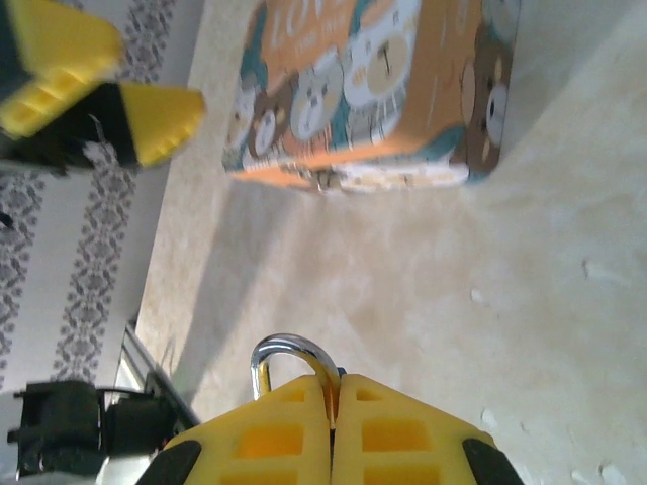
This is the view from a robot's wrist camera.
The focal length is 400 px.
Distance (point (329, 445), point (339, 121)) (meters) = 0.145
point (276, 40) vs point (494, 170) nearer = point (494, 170)
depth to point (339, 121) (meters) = 0.179
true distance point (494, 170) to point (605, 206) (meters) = 0.053
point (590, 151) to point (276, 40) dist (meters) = 0.187
